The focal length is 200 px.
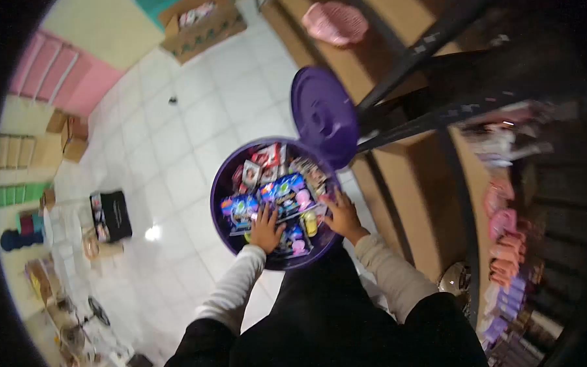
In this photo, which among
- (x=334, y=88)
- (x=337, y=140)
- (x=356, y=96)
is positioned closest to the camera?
(x=356, y=96)

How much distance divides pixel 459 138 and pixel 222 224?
2.640 feet

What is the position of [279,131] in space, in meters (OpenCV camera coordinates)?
(-0.082, -0.308, 1.162)

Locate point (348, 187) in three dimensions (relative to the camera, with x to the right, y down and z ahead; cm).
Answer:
(31.6, 2.0, 112.2)

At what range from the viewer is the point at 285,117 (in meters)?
1.14

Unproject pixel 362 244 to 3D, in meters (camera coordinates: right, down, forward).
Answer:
(0.157, 0.140, 0.427)

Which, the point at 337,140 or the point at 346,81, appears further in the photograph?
the point at 337,140

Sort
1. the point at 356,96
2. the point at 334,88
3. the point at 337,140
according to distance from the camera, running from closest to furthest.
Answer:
1. the point at 356,96
2. the point at 334,88
3. the point at 337,140

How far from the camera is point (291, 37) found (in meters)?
1.03

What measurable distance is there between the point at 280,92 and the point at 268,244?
3.051ft

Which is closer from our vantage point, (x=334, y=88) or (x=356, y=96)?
(x=356, y=96)

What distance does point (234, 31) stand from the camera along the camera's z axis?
996 millimetres

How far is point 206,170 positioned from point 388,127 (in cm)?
118.5

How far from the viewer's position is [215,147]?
119.0cm

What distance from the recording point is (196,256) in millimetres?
1114

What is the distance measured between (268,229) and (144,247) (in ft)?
4.08

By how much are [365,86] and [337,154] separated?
32.5cm

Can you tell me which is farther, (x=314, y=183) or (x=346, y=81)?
(x=314, y=183)

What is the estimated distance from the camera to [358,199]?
110.9cm

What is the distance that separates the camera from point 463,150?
27.5cm

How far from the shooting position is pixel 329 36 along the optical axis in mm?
627

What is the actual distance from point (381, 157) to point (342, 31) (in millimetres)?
563

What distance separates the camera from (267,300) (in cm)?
105.6
